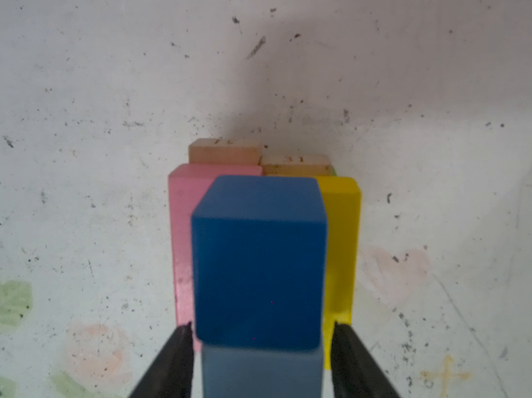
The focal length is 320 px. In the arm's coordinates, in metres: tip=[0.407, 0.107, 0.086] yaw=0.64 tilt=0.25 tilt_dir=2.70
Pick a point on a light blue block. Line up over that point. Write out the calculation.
Light blue block: at (262, 388)
Going straight down, the gripper lands at: (259, 344)
Offset right in the image ≈ 0.003 m
Offset up in the image ≈ 0.004 m
Image right, in the arm's axes = (cos(yaw), sin(yaw)) = (cos(0.64), sin(0.64)) = (0.802, 0.597)
Image up, in the arm's axes = (-sin(yaw), cos(yaw)) = (-0.597, 0.802)
Move = offset right × image right + offset up × image up = 0.003 × (0.802, 0.597) + 0.004 × (-0.597, 0.802) = (0.000, 0.005) m
Goal = tip + move = (0.407, 0.107) + (0.000, 0.005) = (0.407, 0.112) m
Distance to move = √(0.000² + 0.005²) = 0.005 m
Lined up before moving (within 0.02 m)? 0.005 < 0.02, so yes
